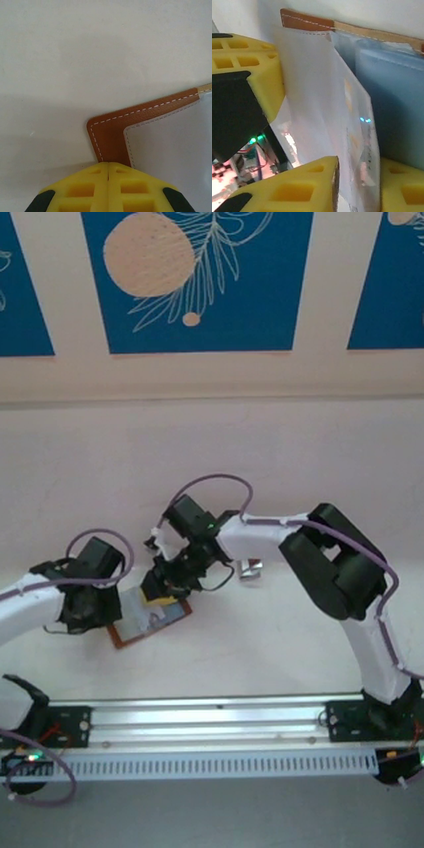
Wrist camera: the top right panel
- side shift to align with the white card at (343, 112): left 0.006 m
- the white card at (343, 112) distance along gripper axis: 0.021 m
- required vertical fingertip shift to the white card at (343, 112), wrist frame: up 0.012 m
